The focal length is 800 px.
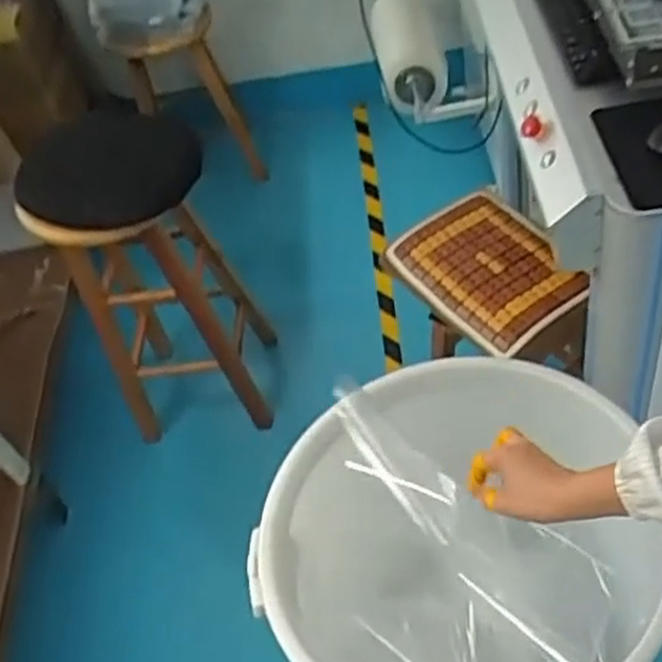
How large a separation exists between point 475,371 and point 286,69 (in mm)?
1486

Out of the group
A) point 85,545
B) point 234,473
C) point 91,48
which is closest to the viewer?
point 85,545

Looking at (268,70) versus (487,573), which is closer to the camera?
(487,573)

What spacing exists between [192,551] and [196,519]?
0.086 m

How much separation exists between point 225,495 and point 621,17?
122.8 centimetres

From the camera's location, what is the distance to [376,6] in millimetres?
1961

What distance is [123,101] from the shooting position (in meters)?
2.377

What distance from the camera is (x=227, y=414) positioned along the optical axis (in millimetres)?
1809

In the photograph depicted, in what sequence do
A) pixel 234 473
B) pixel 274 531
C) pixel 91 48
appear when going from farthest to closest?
pixel 91 48 > pixel 234 473 > pixel 274 531

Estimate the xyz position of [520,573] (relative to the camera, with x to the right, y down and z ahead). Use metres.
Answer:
(0.251, 0.324, 1.012)

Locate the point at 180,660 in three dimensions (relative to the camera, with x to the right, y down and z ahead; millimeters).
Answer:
(-282, 629, 1520)

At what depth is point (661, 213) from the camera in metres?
0.877

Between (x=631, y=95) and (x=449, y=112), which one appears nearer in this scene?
(x=631, y=95)

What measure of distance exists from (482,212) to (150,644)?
1.014 metres

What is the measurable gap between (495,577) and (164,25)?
5.022 feet

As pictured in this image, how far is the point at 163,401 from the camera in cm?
174.3

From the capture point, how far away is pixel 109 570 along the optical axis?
159.8 centimetres

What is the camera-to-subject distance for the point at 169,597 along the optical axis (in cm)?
159.0

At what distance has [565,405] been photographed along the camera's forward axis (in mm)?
1107

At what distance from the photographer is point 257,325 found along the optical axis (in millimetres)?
1843

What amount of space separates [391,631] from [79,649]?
2.086ft

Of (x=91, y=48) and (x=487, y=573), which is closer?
(x=487, y=573)

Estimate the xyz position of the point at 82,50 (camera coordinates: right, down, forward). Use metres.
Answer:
(-0.601, -0.686, 2.201)
